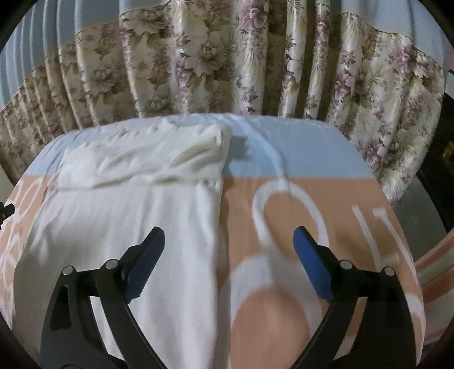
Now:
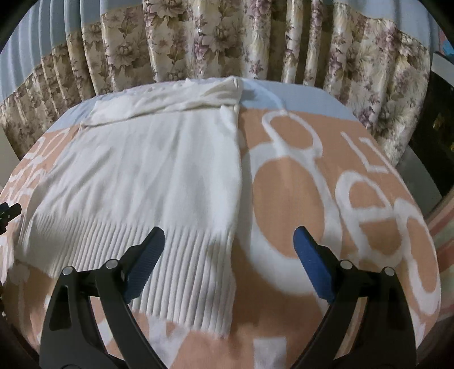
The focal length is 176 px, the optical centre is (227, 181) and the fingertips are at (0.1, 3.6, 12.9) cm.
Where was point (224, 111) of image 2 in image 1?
[200, 196]
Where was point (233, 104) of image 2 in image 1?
[213, 178]
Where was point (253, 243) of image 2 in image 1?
out of view
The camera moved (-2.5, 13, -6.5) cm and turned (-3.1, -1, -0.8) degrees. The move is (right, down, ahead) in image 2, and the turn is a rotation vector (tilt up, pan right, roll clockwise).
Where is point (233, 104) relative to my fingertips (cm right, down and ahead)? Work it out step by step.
In image 1: (213, 178)
Lens distortion: too large to triangulate
Estimated depth ~ 31.1 cm
Right of the camera ~ 1.1 cm
Down from the camera ~ -14.6 cm
From the fingertips = (right, down, depth) - fingertips = (1.1, -14.6, 31.1) - (0.1, 3.6, 12.9) = (1.0, -18.2, 18.2) cm
Between the fingers? no
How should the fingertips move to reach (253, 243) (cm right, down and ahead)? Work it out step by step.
In image 1: out of view, so can't triangulate
Estimated depth ~ 14.8 cm
Right of the camera ~ 2.3 cm
Down from the camera ~ 5.5 cm
From the fingertips = (right, down, depth) - fingertips = (2.3, 5.5, 14.8) - (0.1, 3.6, 12.9) = (2.2, 1.9, 1.9) cm
Between the fingers? no
